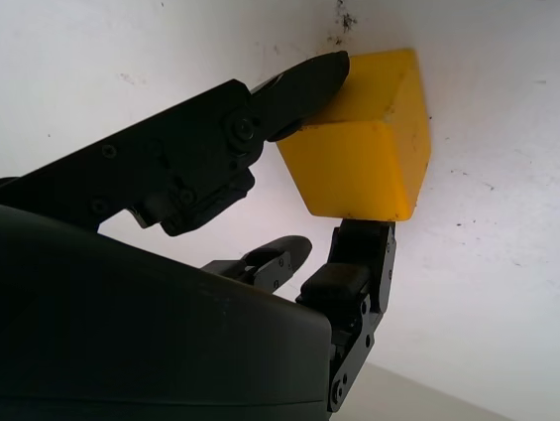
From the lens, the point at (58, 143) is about 35.7 cm away.
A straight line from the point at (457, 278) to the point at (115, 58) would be 27.3 cm long.
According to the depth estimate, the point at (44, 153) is 38.9 cm from the camera.
